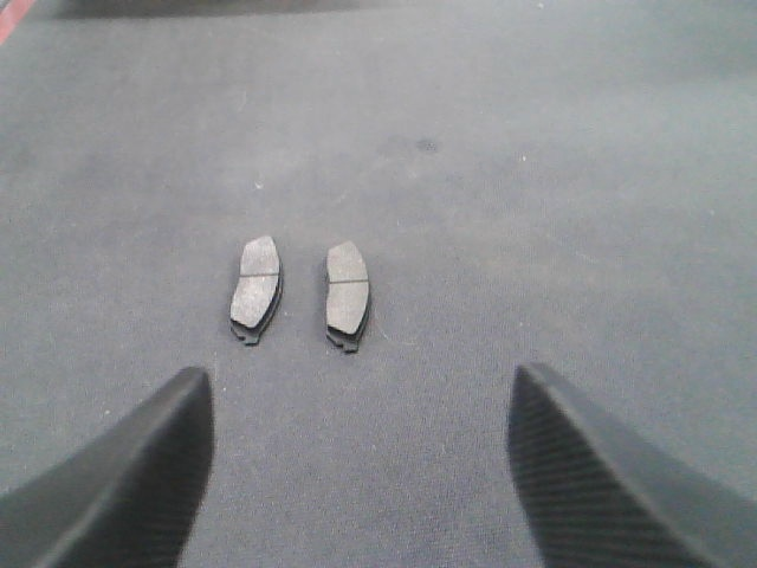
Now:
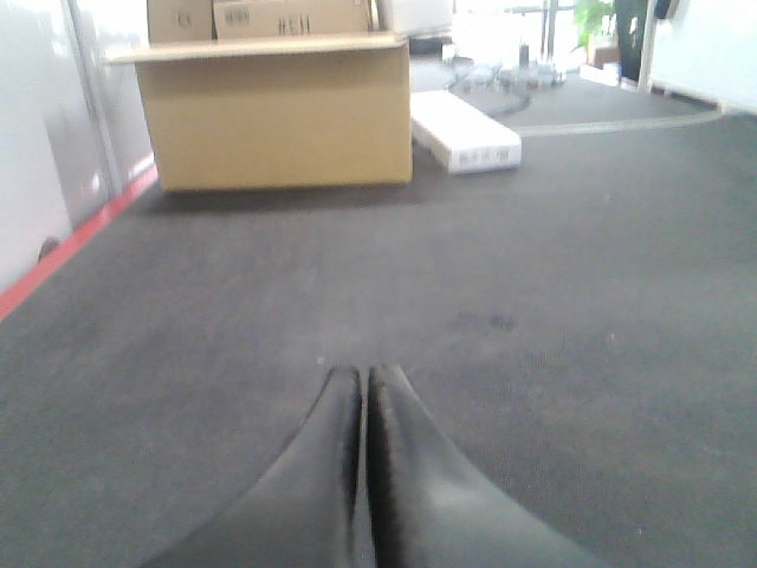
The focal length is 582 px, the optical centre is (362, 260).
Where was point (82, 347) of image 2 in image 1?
[19, 174]
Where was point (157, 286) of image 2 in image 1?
[84, 107]
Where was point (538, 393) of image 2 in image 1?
[454, 213]
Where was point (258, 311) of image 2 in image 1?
[193, 135]
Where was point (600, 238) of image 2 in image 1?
[527, 53]
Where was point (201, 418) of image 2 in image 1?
[152, 242]
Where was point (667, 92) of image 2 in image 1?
out of view
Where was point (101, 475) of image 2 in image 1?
[67, 295]
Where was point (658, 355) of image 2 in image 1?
[560, 175]
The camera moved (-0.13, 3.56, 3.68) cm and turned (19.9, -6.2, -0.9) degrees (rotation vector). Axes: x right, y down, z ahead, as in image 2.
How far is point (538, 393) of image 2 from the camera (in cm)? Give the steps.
Match in image 1: (454, 213)
Lens distortion: small
Without the rotation = (454, 213) rotated by (-19.9, 6.2, 0.9) degrees = (524, 423)
Parallax in y = 423 - 393 = 30 px
Pixels from centre = 423 - 260 = 163 px
Depth = (focal length · move down - pixels from centre · move ahead) / parallax = (582 · 3.56 - 163 · 3.68) / 30 = (2071.92 - 599.84) / 30 = 1472.08 / 30 = 49.1 cm
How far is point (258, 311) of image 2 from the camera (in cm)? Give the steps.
Match in image 1: (193, 135)
Lens distortion: small
Without the rotation = (193, 135) rotated by (-19.9, 6.2, 0.9) degrees = (262, 338)
Parallax in y = 338 - 311 = 27 px
Pixels from centre = 338 - 260 = 78 px
Depth = (focal length · move down - pixels from centre · move ahead) / parallax = (582 · 3.56 - 78 · 3.68) / 27 = (2071.92 - 287.04) / 27 = 1784.88 / 27 = 66.1 cm
